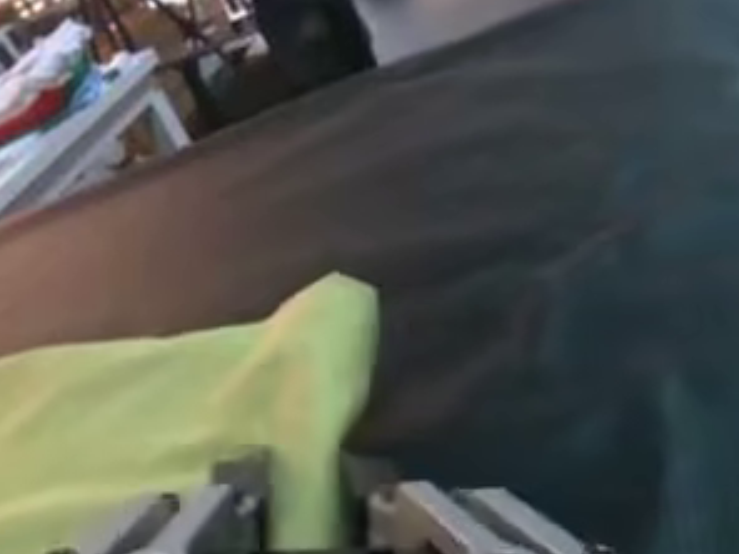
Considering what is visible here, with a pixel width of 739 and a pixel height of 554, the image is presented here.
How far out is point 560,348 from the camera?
0.847 ft

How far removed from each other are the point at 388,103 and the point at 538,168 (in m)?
0.166

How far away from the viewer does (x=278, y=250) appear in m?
0.401

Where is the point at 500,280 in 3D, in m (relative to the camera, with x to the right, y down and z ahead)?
(0.045, 0.001, 0.300)

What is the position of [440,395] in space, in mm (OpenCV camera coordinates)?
(21, 37, 263)

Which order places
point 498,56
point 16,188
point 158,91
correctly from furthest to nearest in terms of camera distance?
point 158,91, point 16,188, point 498,56

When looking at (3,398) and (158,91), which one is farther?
(158,91)

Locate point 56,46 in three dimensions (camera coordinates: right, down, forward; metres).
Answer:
(-0.445, -0.328, 1.119)

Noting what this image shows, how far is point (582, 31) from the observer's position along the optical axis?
45.1cm

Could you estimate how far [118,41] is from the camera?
3.006 meters

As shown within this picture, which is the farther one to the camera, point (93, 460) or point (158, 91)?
point (158, 91)

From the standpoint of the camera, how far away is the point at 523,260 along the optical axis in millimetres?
304

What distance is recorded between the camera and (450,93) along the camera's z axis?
468 millimetres

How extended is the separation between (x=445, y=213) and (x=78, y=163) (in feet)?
2.706

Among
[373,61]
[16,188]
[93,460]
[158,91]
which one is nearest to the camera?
[93,460]

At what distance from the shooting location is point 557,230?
1.015 feet

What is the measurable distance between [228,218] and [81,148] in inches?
26.67

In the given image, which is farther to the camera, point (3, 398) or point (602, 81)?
point (602, 81)

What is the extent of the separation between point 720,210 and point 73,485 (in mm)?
228

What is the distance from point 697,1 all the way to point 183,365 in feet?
0.999

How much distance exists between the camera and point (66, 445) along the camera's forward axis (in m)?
0.275

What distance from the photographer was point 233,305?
37.6 cm

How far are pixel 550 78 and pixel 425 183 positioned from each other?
90 mm
